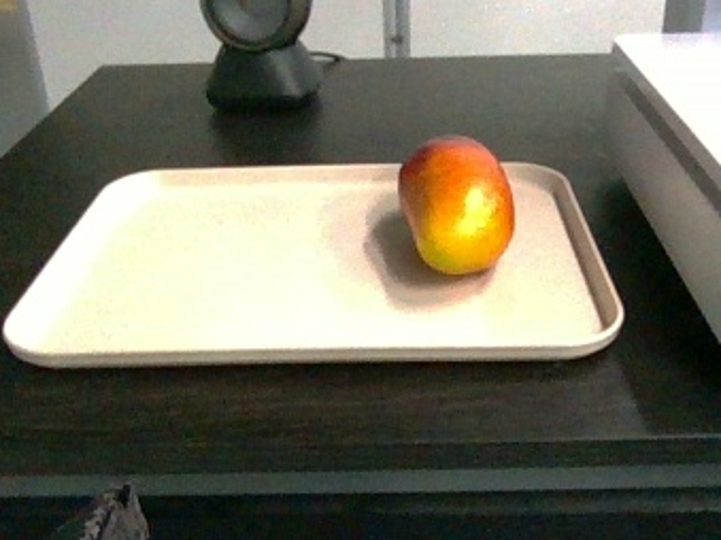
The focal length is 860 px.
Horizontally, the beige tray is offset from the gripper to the left.
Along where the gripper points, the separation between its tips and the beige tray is 34.2 centimeters.
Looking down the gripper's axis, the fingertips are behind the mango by 33.3 centimeters.
